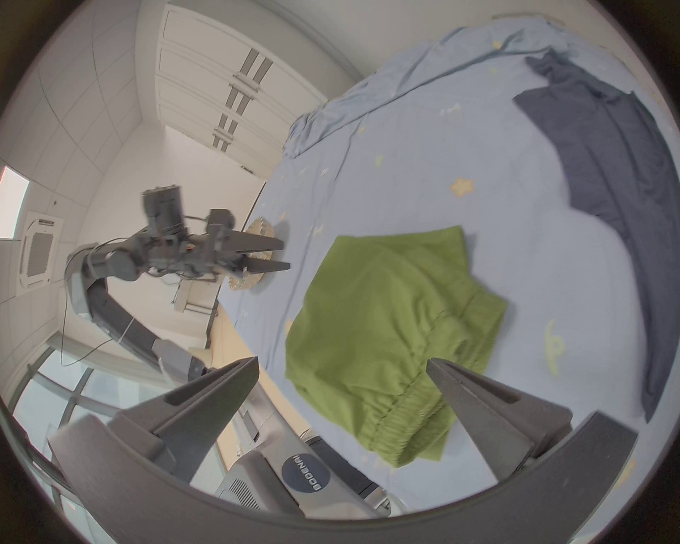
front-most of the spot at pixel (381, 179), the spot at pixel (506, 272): spot at pixel (506, 272)
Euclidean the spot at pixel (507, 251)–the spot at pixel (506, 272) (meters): 0.026
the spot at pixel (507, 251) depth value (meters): 0.161
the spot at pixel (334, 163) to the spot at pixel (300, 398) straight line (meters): 0.631
